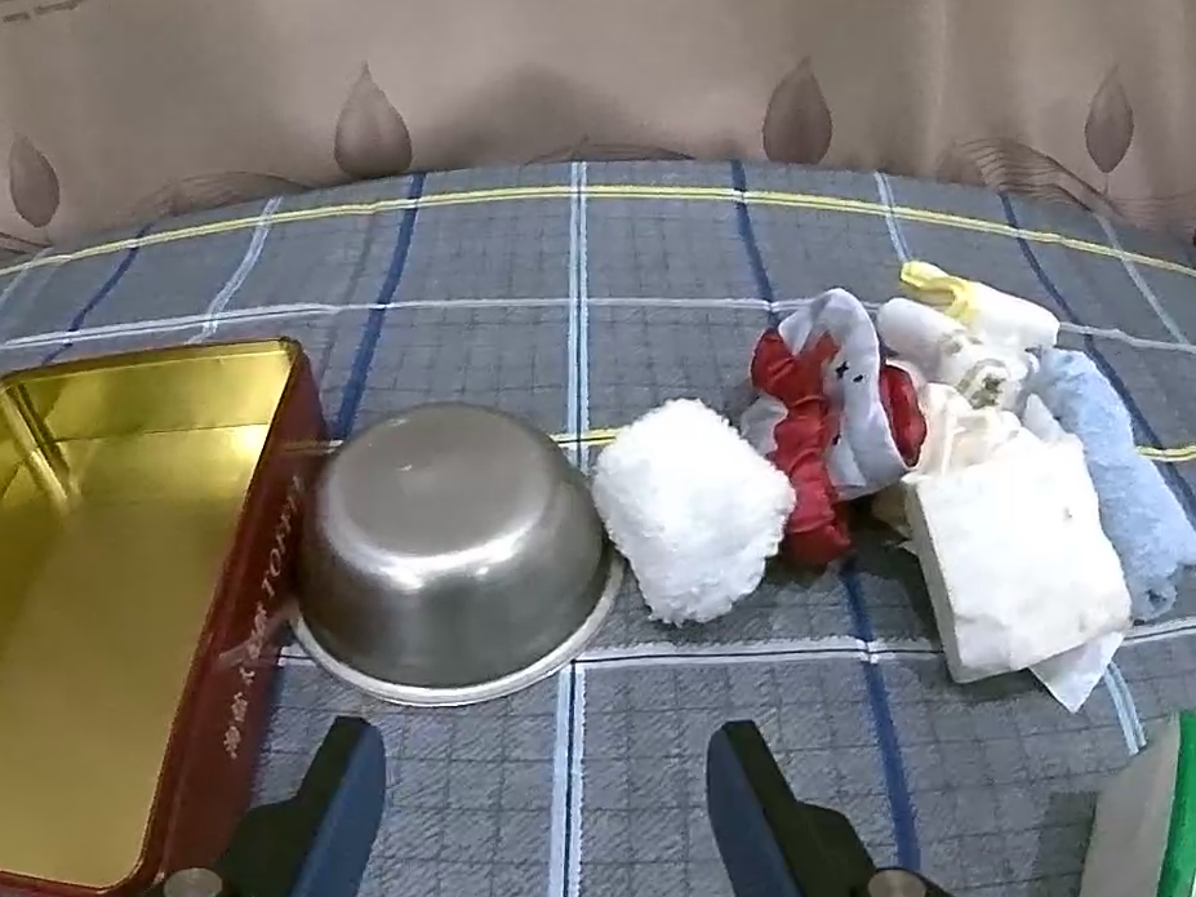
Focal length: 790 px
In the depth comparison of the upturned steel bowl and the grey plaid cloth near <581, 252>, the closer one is the upturned steel bowl.
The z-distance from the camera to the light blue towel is 9.5 inches.
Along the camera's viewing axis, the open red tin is 11.1 inches out.
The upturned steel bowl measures 4.4 inches across.
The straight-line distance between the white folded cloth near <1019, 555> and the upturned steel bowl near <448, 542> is 7.5 inches.
